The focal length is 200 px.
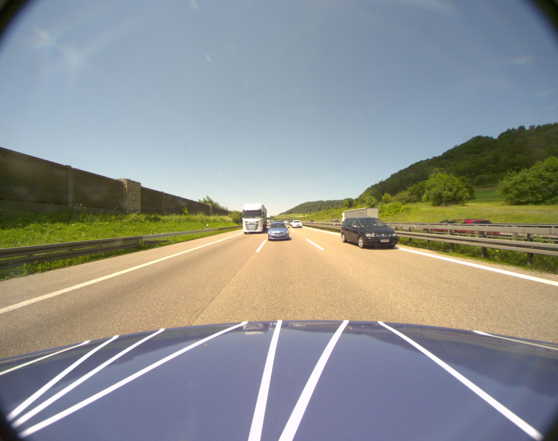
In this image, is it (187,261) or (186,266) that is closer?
(186,266)

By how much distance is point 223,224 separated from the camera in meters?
44.6

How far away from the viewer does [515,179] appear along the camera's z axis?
153 ft

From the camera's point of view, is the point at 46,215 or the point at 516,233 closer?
the point at 516,233

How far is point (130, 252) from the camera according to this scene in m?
11.1

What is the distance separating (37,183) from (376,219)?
43.8 metres

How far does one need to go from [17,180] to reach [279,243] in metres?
15.7

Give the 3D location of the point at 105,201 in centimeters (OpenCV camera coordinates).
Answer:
(-1520, -185, 1706)

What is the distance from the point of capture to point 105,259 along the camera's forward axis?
938 cm

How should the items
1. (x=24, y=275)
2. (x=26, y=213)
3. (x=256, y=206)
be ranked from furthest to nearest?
1. (x=256, y=206)
2. (x=26, y=213)
3. (x=24, y=275)

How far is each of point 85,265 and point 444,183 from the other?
7900 cm

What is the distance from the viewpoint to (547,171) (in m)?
42.5

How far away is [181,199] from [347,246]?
28.4 meters

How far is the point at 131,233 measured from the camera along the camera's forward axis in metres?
16.3

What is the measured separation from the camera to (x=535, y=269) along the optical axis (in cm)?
567

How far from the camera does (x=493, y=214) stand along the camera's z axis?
94.5 ft

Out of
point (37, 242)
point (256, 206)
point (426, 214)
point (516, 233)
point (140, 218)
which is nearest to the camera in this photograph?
point (516, 233)

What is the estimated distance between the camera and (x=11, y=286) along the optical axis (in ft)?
18.9

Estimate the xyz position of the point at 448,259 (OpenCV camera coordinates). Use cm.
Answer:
(667, 144, 777)

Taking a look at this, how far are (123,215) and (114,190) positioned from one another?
233 centimetres

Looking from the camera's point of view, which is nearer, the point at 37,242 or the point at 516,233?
the point at 516,233

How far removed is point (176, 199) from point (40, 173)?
17581 mm

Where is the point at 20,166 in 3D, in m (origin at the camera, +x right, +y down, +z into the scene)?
(-14.77, -3.21, 11.14)
